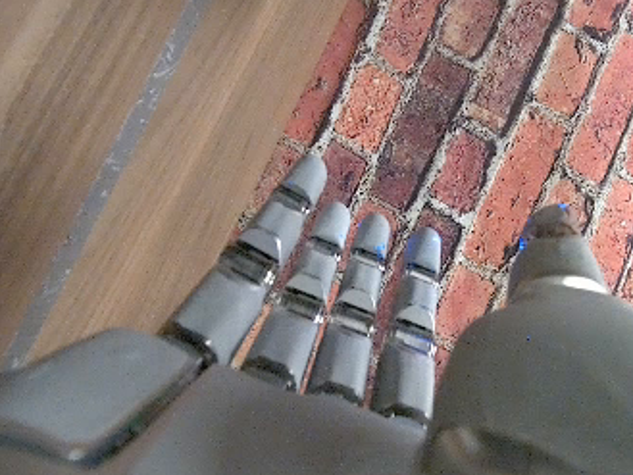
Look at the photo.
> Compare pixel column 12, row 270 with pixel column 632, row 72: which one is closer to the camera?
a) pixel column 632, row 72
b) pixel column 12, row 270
b
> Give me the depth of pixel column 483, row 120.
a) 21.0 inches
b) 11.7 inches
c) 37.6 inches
a
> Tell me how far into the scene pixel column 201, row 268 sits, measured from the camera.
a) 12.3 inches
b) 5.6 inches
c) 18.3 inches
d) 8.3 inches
c
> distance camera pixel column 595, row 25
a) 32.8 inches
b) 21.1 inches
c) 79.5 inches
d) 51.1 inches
b
